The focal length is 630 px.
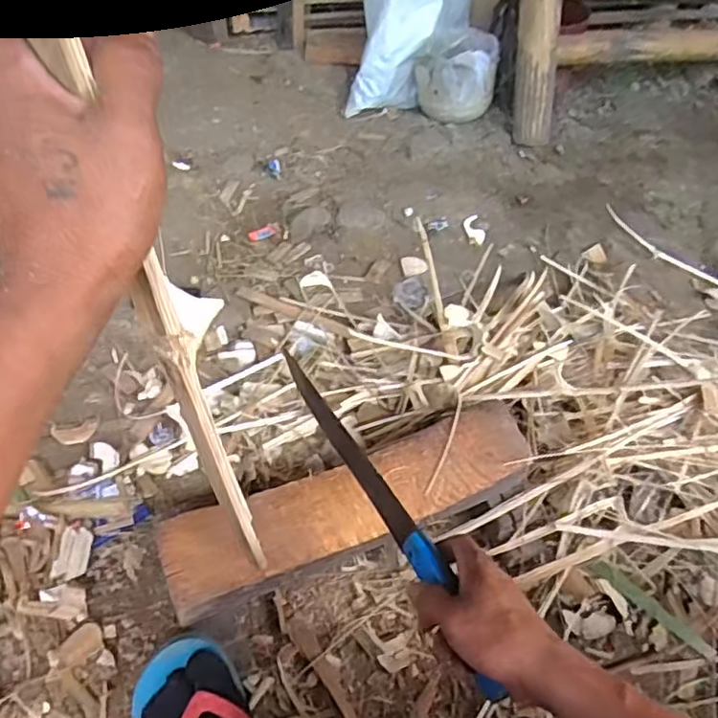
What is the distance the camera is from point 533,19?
50.44 inches

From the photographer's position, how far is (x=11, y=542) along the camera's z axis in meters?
0.753

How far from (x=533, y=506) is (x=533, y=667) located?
1.306ft

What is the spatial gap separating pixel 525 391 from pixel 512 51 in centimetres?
90.9

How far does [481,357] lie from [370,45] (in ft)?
2.794

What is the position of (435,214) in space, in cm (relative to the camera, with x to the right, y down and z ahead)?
(15.1, -28.6, 124.9)

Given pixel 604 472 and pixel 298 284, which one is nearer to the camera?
pixel 604 472

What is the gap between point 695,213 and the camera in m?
1.339

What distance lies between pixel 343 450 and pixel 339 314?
0.463m

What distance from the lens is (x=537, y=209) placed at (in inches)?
50.09

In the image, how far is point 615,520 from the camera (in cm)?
79.4

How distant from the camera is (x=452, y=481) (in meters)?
0.739

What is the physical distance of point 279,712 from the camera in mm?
660

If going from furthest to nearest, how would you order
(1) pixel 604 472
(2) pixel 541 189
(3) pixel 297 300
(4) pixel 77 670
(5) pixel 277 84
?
(5) pixel 277 84 > (2) pixel 541 189 > (3) pixel 297 300 > (1) pixel 604 472 > (4) pixel 77 670

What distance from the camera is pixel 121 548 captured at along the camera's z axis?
77.3cm

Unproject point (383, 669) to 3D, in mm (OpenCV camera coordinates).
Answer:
(27, 347, 701)

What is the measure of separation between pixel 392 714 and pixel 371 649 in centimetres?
6.7

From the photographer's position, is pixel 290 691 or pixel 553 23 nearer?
pixel 290 691

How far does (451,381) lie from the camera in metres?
0.885

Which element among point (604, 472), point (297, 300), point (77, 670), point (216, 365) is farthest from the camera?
point (297, 300)

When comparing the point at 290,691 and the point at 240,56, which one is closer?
the point at 290,691

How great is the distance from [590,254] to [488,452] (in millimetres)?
629

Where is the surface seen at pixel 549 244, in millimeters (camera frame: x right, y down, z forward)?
(370, -222, 1217)
